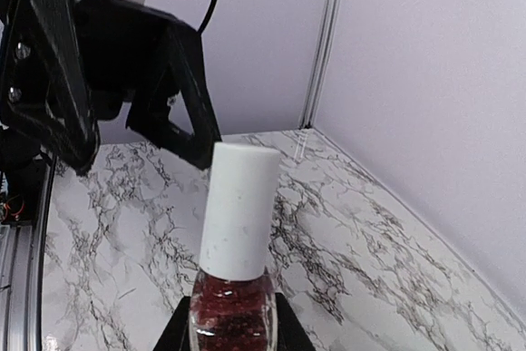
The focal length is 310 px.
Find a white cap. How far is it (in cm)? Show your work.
Location: (245, 170)
Endpoints: (230, 279), (248, 145)
Span in pixels = sqrt((248 - 230)^2 + (279 - 145)^2) = 135 px
Actual span ≈ 2.9 cm
Distance from the camera = focal length * actual span / span in pixels = 310 * 2.9 / 135 = 6.7 cm
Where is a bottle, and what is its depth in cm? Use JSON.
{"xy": [232, 307], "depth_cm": 6.4}
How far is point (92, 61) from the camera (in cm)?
14.5
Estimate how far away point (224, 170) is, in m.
0.065
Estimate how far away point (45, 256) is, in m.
0.401
